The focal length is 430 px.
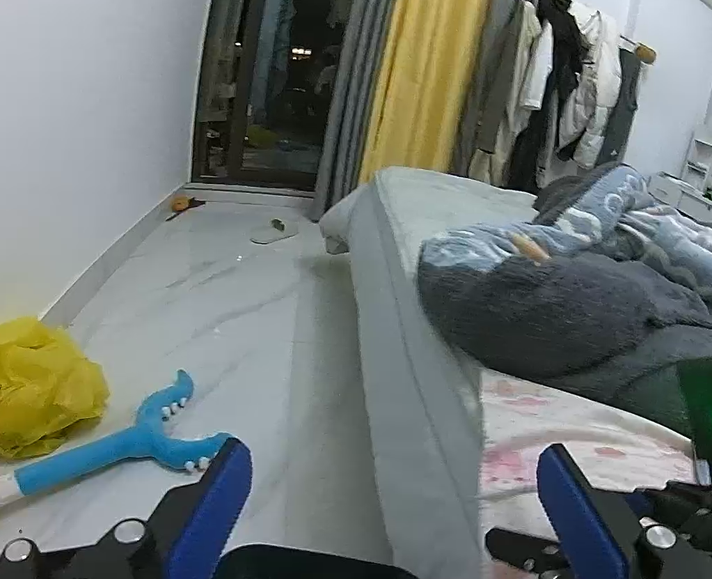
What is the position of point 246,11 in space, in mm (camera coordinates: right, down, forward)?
(-612, -1494, 1893)

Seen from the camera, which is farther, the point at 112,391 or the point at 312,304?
the point at 312,304

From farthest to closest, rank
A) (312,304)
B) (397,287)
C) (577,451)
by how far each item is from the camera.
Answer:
(312,304)
(397,287)
(577,451)

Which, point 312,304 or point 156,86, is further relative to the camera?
point 156,86

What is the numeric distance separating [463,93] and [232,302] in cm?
141.7

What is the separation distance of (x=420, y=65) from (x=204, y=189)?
126.2 centimetres

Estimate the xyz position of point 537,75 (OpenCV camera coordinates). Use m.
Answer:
(0.752, -0.944, 1.566)

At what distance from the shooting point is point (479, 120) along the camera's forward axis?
71.43 inches

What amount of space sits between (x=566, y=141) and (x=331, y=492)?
204.9 cm

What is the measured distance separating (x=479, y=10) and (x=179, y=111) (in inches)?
58.98

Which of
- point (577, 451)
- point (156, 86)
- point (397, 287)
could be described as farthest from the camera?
point (156, 86)

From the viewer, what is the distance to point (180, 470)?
28.41 inches

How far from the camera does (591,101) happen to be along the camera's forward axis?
1.738 metres

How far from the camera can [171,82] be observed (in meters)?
1.637

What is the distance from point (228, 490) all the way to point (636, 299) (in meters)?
0.399

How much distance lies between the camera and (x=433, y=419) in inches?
16.62

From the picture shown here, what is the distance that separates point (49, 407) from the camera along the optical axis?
0.655 metres

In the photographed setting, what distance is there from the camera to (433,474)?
0.377 metres

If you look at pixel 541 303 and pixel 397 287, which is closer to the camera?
pixel 541 303

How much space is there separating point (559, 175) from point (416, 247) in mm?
1806

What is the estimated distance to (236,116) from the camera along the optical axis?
2.132 metres

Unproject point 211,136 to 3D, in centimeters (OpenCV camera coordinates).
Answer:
(-81.0, -85.9, 220.1)

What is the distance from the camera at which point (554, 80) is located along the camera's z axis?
5.272 feet
